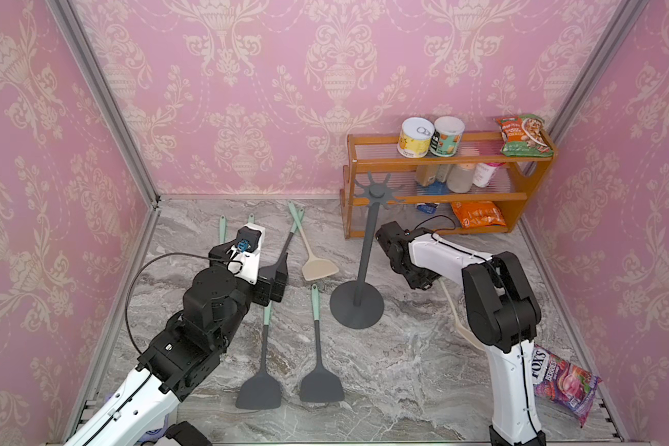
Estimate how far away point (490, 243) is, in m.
1.116
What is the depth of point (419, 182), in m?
1.041
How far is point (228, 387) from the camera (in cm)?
85.8
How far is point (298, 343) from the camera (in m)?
0.922
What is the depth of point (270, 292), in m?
0.621
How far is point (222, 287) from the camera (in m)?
0.505
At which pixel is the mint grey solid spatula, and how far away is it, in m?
(323, 385), 0.835 m
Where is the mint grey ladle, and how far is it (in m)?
(261, 390), 0.855 m
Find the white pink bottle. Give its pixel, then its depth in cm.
(485, 171), 98.5 cm
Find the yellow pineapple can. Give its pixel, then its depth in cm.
(414, 141), 87.4 cm
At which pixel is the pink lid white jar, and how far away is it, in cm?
(460, 177), 100.7 cm
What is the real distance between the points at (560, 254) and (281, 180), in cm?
84.6
